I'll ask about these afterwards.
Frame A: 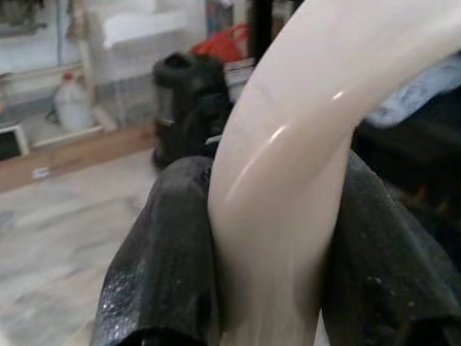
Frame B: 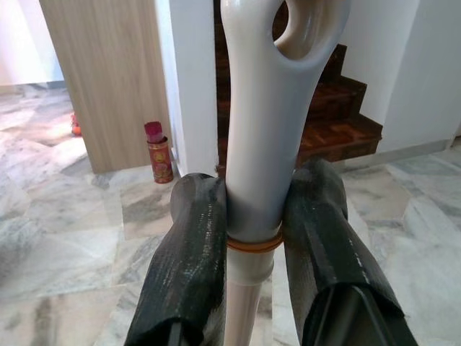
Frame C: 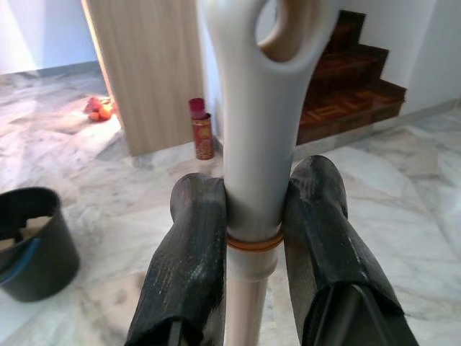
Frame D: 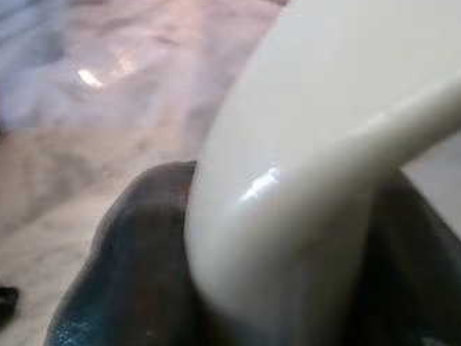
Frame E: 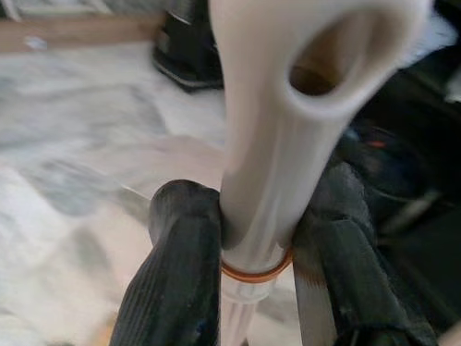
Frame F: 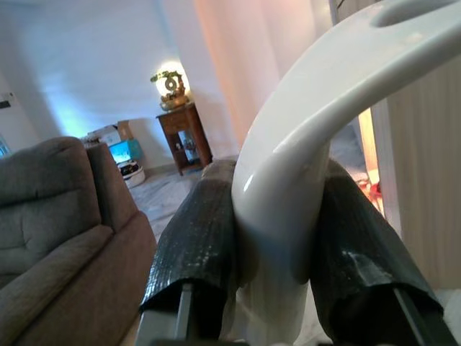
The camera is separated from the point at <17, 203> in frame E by 96 centimetres.
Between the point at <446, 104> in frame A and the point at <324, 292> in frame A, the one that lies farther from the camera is the point at <446, 104> in frame A.
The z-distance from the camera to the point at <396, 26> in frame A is 9 centimetres.
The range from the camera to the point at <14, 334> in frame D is 107 centimetres.
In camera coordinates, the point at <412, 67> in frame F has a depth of 7 centimetres.
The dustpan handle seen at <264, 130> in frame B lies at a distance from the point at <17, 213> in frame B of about 163 centimetres.
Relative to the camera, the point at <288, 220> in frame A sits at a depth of 6 centimetres.
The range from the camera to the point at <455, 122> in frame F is 85 centimetres.
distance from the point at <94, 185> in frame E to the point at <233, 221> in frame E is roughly 105 centimetres
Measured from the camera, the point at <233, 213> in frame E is 9 centimetres away.
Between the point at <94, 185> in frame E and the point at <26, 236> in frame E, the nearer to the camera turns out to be the point at <26, 236> in frame E.
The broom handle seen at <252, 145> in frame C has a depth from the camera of 8 centimetres.
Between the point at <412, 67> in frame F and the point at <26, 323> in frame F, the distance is 112 centimetres.
